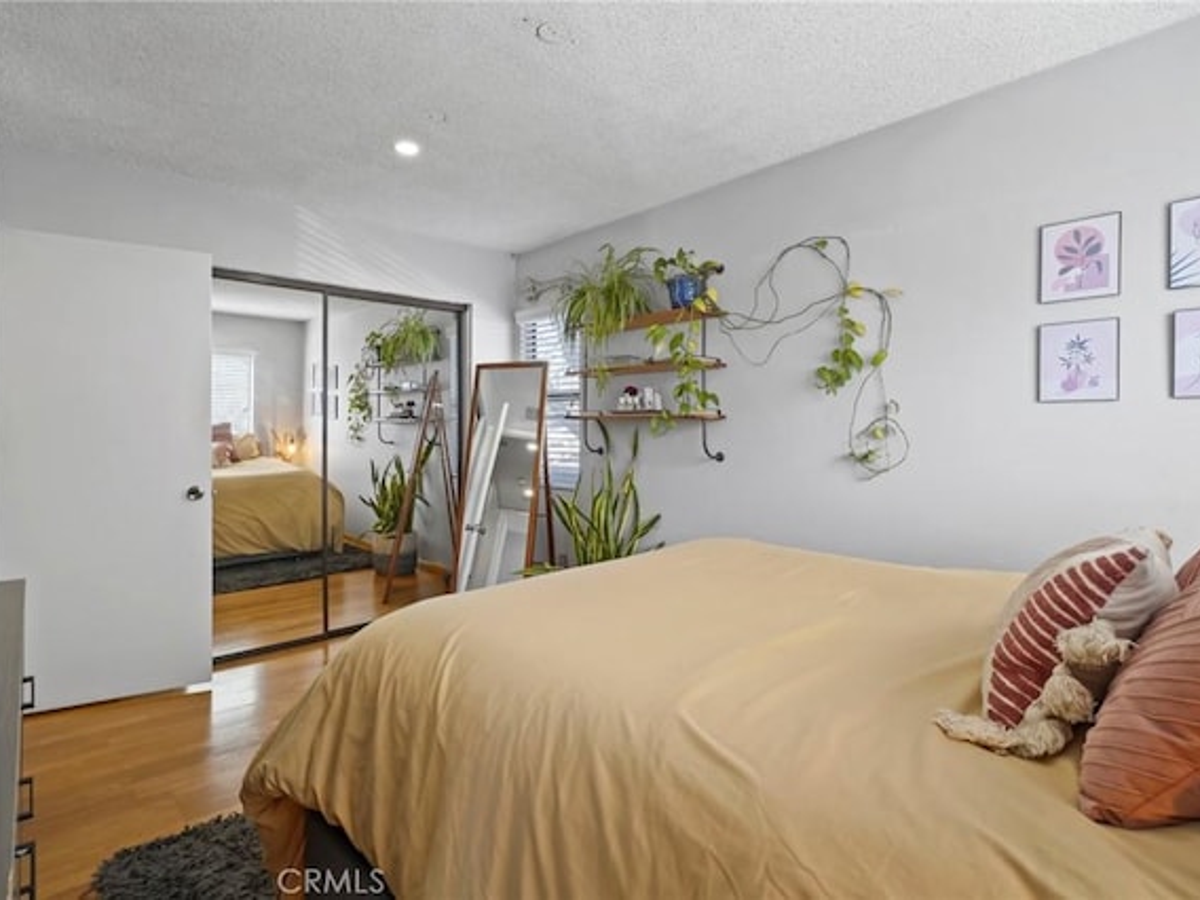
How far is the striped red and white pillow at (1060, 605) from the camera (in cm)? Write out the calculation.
Edge pixels: (982, 679), (1171, 543)
True size ≈ 34.8 cm
Apparent size = √((1171 − 982)² + (679 − 543)²) = 233 px
Focal length ≈ 670 px
Distance = focal length × true size ÷ apparent size = 670 × 34.8 ÷ 233 = 100.1 cm
